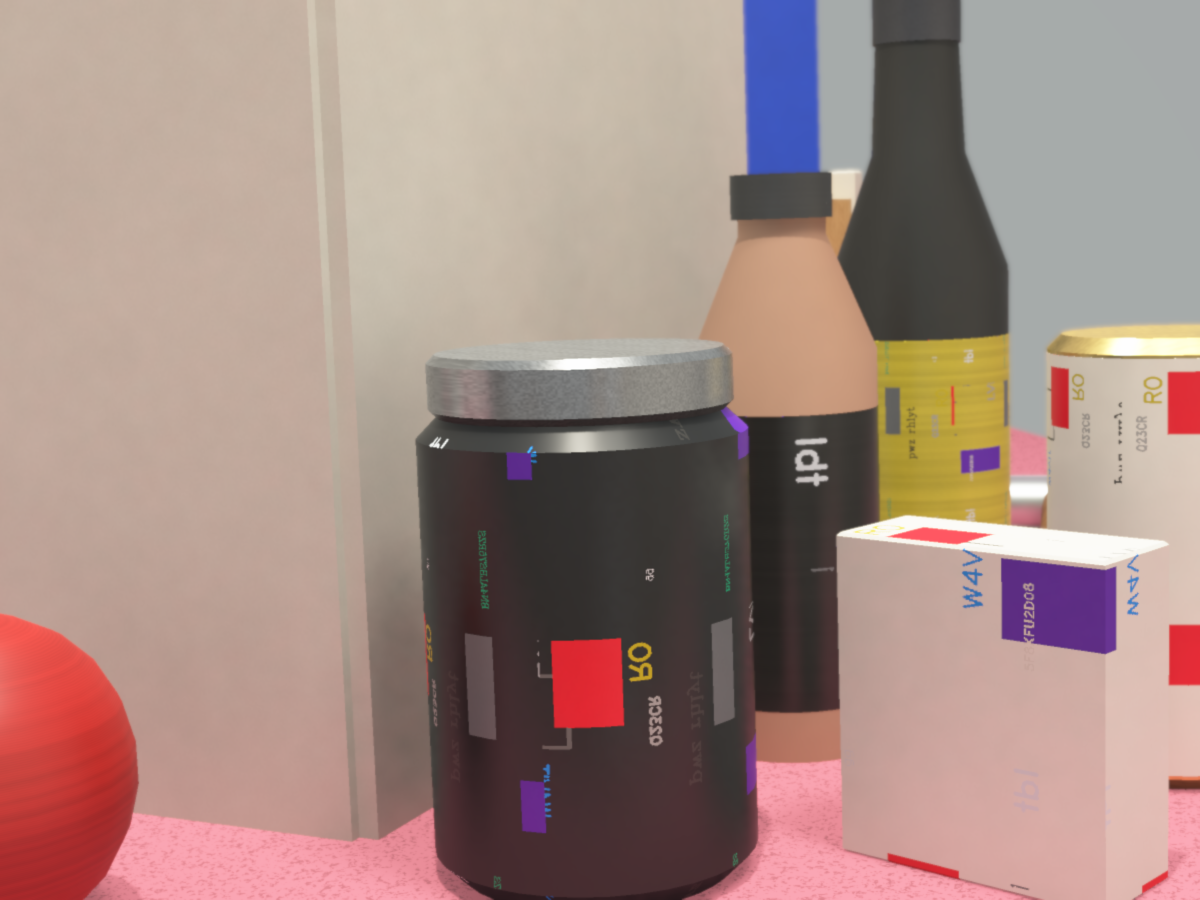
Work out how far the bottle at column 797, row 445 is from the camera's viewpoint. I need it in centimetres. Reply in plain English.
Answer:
I'd say 51.6cm.
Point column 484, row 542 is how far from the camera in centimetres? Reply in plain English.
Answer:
It's roughly 40.9cm from the lens.
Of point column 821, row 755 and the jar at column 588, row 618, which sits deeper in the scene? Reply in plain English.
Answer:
Point column 821, row 755 is the more distant one.
